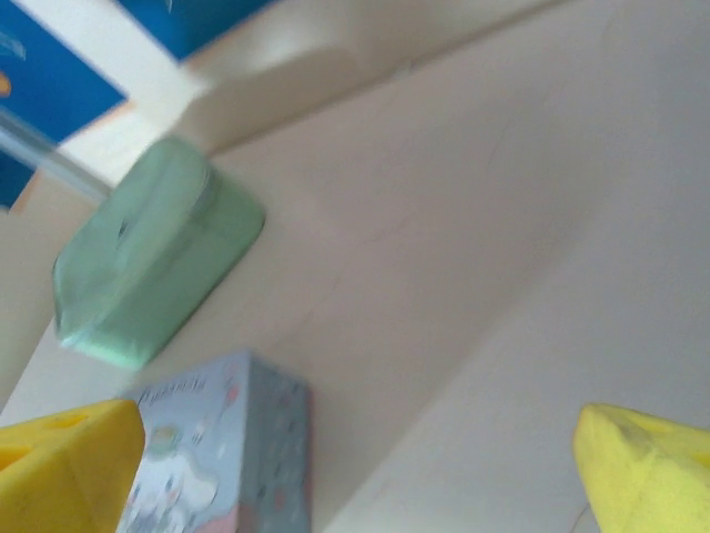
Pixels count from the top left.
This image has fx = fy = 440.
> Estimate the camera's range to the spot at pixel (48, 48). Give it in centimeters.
62.8cm
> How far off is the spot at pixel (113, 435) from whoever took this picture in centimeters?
8.5cm
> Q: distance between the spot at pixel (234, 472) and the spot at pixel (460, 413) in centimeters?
14.7cm
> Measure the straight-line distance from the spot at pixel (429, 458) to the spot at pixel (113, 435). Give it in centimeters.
23.4cm
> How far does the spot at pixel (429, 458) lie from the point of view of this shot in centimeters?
27.9cm
